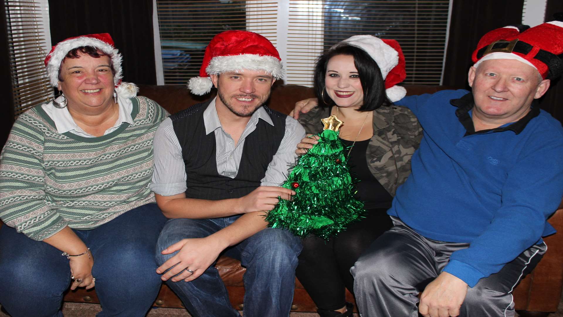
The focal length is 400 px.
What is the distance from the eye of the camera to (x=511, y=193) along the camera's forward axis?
143 centimetres

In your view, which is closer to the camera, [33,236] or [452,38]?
[33,236]

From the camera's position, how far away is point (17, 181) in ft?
5.23

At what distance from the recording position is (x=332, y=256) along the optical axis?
5.55ft

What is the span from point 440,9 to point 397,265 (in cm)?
280

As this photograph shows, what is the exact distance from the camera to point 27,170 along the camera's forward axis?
1.61 meters

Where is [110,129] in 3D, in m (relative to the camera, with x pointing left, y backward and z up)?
(0.76, -1.76, 0.13)

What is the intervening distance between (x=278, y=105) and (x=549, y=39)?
1.44 meters

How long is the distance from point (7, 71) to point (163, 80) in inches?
52.0

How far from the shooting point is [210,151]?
1775mm

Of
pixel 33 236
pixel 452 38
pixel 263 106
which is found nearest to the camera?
pixel 33 236

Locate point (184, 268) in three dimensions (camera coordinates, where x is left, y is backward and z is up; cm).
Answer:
(37, -154, -42)

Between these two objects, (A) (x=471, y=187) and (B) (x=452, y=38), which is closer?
(A) (x=471, y=187)

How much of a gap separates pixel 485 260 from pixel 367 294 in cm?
44

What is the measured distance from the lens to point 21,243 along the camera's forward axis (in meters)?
1.60

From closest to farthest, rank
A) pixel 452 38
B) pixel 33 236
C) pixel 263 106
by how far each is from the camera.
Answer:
pixel 33 236
pixel 263 106
pixel 452 38

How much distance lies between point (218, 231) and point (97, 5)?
2462 millimetres

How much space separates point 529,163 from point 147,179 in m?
1.56

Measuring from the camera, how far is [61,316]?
5.54 feet

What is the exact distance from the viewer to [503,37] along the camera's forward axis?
1.57 meters

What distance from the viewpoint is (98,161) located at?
5.65 ft

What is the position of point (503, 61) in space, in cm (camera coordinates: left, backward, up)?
(-85, -152, 37)
